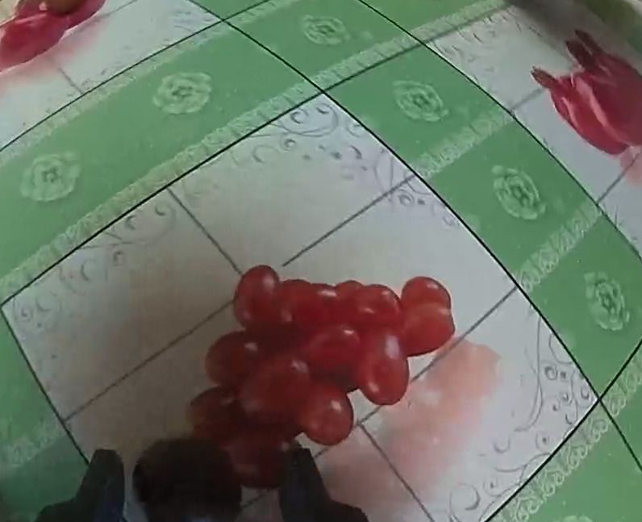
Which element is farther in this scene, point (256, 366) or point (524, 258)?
point (524, 258)

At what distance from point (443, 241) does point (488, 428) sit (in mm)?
58

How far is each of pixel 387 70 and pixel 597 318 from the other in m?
0.118

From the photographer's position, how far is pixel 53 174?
0.155 m

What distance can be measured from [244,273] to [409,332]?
51mm

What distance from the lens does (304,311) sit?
0.141 metres

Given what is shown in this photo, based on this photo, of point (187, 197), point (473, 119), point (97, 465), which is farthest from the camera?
point (473, 119)

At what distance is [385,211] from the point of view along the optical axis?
15.7cm

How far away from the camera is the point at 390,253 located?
0.151 metres

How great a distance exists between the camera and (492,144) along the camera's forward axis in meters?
0.175

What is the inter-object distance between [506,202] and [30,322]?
0.530 feet

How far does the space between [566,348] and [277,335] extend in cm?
9.3

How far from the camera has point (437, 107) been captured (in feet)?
0.592

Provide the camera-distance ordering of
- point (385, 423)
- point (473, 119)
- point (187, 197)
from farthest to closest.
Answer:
point (473, 119) → point (187, 197) → point (385, 423)

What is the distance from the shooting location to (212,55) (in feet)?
0.604

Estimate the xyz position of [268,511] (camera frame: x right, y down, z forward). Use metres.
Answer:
(-0.011, 0.064, 0.117)

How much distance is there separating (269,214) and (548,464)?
0.115 m

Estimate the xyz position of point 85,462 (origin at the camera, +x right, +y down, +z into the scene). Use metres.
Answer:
(-0.063, 0.055, 0.116)

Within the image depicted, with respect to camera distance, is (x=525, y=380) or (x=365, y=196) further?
(x=365, y=196)

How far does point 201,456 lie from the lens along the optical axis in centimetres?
11.6

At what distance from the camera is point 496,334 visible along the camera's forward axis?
144 mm

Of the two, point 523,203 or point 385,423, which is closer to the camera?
point 385,423

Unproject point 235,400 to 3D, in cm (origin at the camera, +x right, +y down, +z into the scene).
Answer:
(-2.2, 3.8, 12.8)
